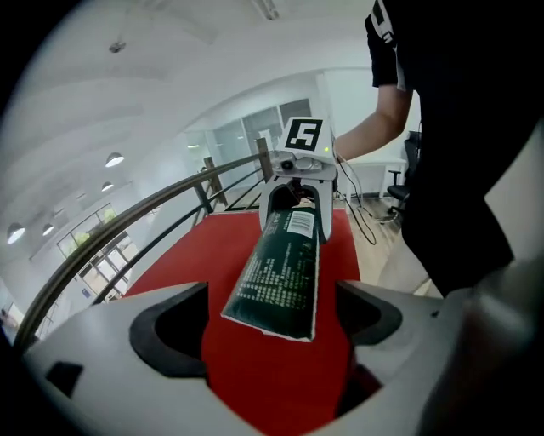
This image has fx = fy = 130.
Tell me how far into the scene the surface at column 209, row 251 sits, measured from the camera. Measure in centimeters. Approx. 47.3 centimeters
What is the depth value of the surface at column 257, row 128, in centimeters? Approx. 360.1 centimeters
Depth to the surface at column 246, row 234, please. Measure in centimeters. Approx. 52.0 centimeters
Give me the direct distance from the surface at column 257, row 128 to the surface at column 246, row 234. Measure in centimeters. Approx. 431.0 centimeters
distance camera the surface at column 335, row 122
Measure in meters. Approx. 1.734 meters
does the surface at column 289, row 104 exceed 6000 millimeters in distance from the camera Nope
